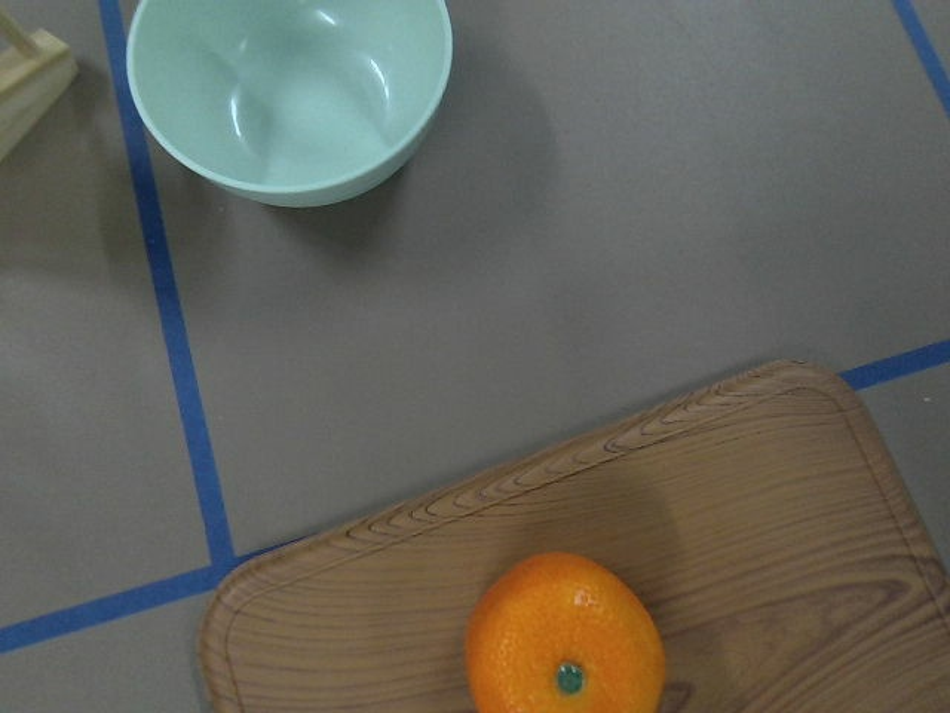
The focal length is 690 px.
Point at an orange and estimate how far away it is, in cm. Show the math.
Location: (561, 639)
Opposite edges: (466, 632), (658, 632)
Size in pixels = 658 - 466 = 192 px
Actual size ~ 6.6 cm
Distance = focal length * actual size / size in pixels = 690 * 6.6 / 192 = 23.7 cm
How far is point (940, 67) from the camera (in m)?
0.351
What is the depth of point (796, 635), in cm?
27.9
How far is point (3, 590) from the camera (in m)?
0.288
